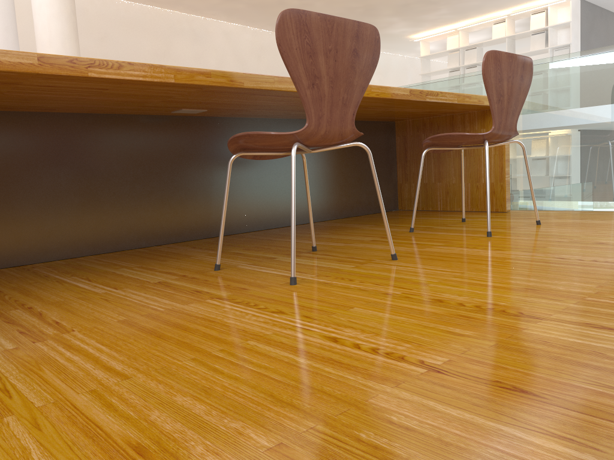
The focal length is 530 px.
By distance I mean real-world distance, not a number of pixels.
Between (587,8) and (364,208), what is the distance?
7.73 meters

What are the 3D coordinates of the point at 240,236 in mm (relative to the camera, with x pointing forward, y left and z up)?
(2478, 312, -29)

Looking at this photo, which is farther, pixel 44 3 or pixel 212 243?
pixel 44 3

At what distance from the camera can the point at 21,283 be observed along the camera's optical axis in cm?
159

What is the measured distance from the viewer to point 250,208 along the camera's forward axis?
2620mm

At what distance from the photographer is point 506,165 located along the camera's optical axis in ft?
9.31

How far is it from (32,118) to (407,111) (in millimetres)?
1715

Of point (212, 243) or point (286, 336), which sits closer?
point (286, 336)

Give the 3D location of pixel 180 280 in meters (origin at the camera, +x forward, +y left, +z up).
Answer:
(1.51, 0.36, -0.14)

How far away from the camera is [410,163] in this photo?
10.8 feet

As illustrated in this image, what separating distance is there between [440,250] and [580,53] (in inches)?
269

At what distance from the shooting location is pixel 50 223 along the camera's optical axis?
2.00 meters

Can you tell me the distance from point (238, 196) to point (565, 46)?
7.89m

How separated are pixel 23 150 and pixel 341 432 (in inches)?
70.6

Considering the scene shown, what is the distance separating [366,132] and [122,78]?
6.35 ft

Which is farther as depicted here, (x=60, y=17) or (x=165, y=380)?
(x=60, y=17)

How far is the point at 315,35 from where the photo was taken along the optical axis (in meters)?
1.37

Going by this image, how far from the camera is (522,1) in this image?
8.45m

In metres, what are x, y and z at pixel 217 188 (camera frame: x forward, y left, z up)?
(2.49, 0.42, 0.19)

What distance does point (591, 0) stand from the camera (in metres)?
8.63

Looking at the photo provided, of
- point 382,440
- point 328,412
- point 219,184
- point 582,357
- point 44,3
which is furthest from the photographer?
point 44,3

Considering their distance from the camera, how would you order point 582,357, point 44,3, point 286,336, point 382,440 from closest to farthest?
point 382,440
point 582,357
point 286,336
point 44,3

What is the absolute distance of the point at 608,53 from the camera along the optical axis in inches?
100.0
